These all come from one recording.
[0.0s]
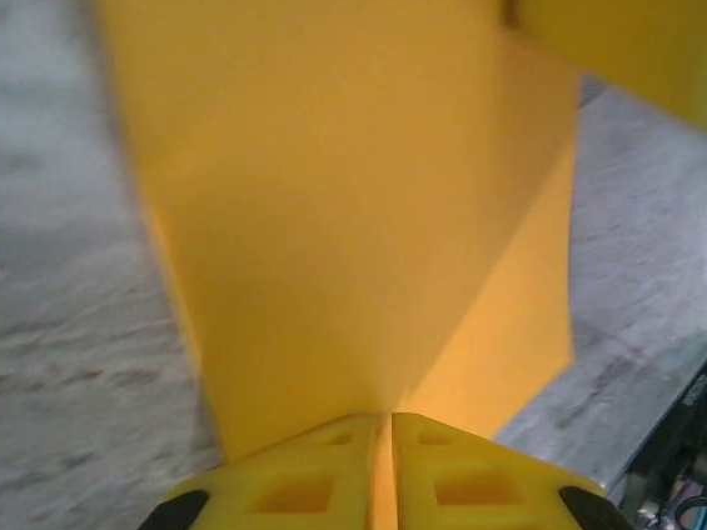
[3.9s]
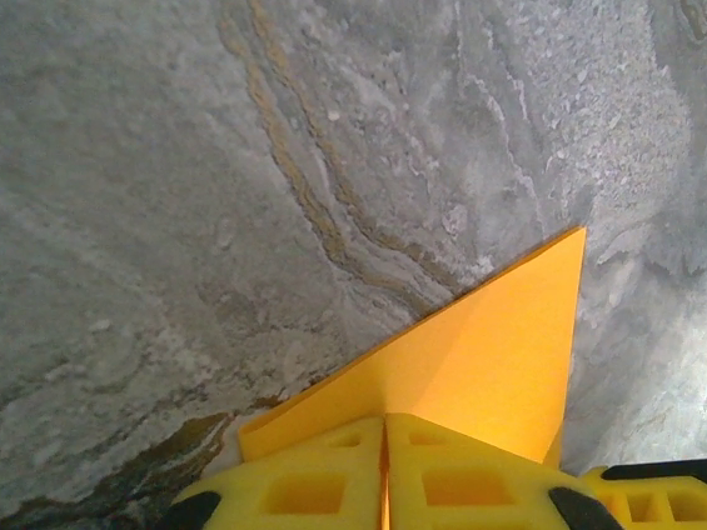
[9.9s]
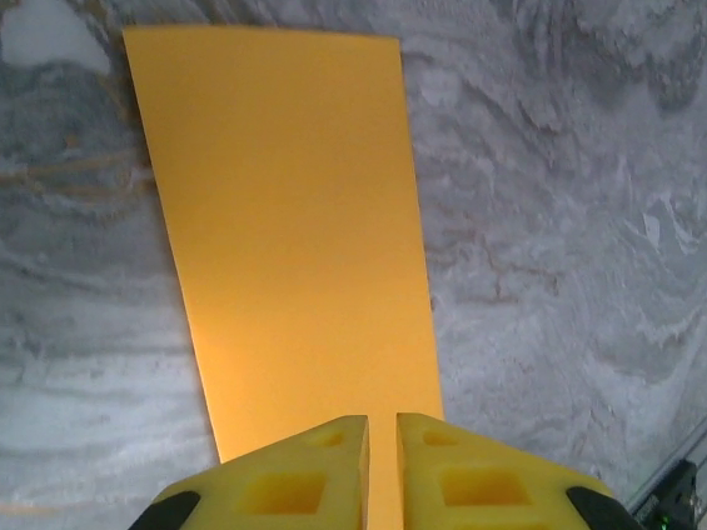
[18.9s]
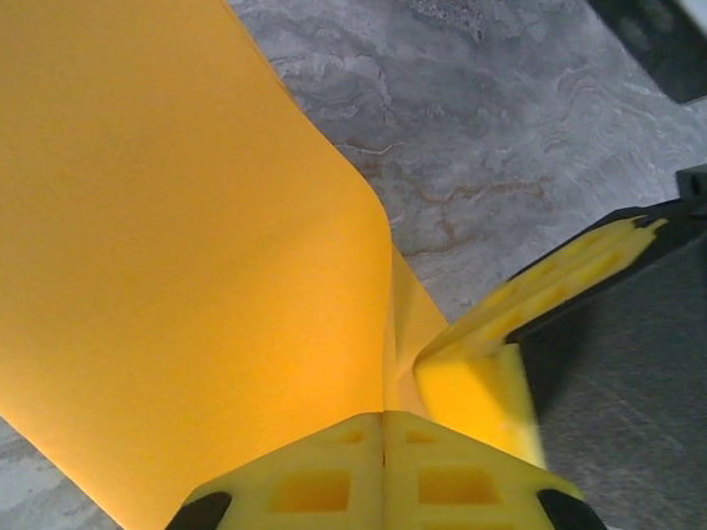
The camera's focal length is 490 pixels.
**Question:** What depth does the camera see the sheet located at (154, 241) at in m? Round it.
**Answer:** roughly 0.12 m

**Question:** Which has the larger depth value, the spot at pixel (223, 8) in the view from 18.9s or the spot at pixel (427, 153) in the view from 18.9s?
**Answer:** the spot at pixel (427, 153) in the view from 18.9s

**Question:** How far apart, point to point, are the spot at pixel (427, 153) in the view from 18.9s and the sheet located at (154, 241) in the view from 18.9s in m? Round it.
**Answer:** roughly 0.09 m

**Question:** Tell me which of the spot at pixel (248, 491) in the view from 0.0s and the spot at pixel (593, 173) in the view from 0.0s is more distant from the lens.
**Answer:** the spot at pixel (593, 173) in the view from 0.0s

